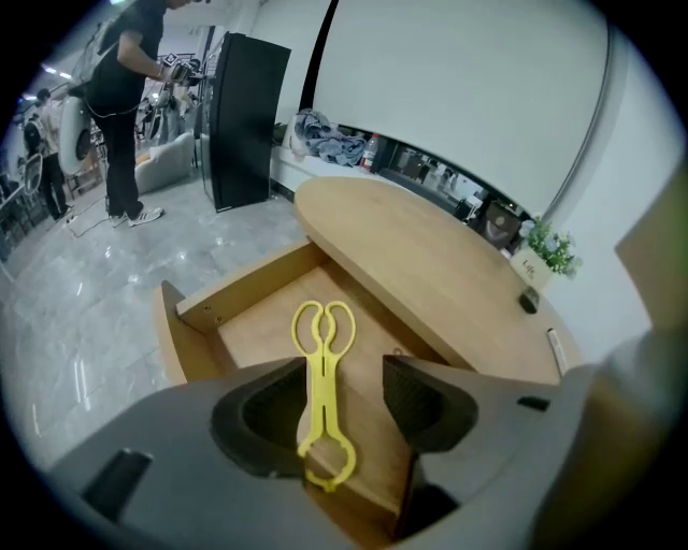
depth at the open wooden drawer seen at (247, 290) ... 0.19 m
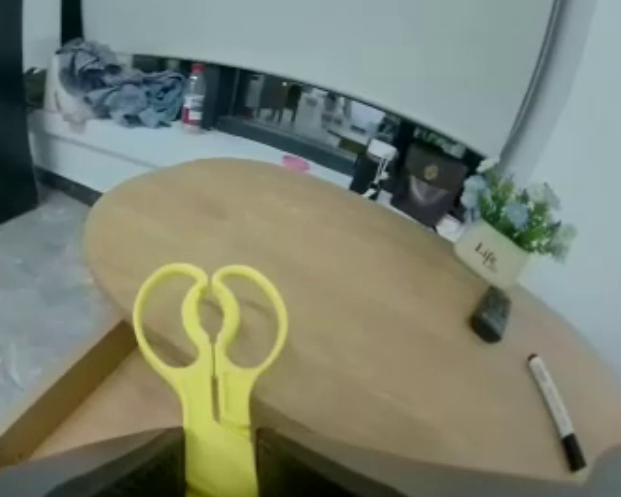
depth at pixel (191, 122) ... 0.85 m
